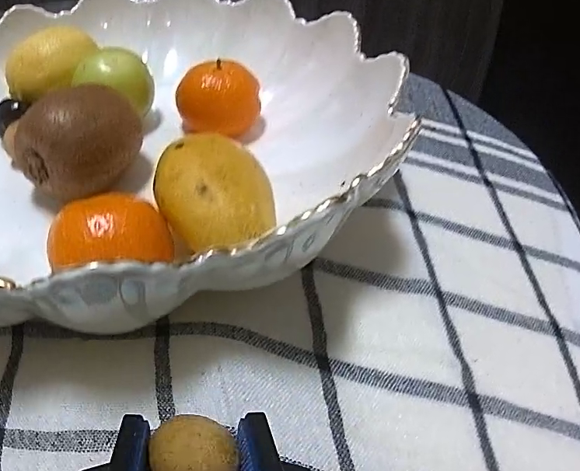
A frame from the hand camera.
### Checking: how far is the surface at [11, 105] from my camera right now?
23.9 cm

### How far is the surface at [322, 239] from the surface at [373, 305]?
6.5 cm

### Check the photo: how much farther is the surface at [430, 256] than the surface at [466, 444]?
6.9 cm

